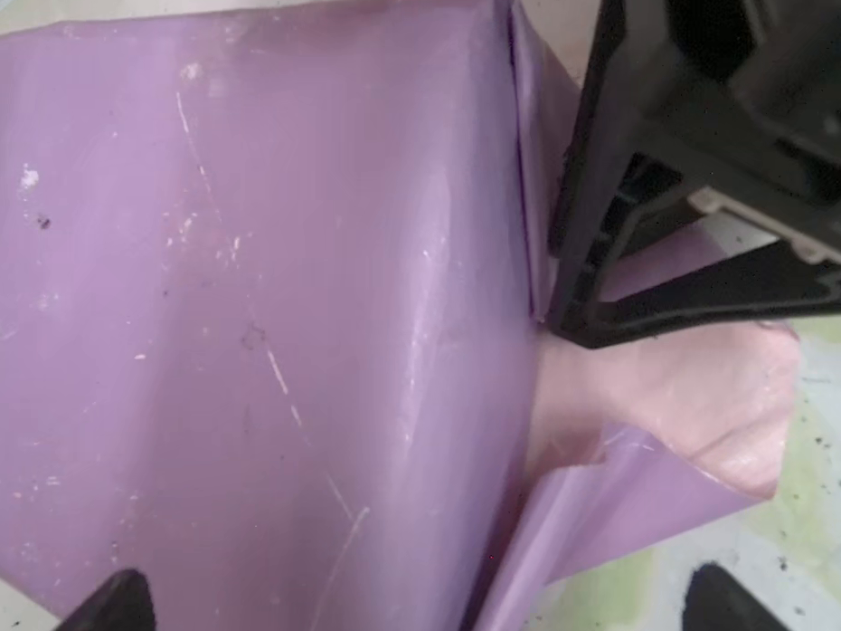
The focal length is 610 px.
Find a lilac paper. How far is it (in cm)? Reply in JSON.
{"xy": [199, 364], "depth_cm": 13.0}
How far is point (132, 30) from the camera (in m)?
0.160
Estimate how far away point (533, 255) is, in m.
0.140
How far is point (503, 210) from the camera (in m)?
0.125
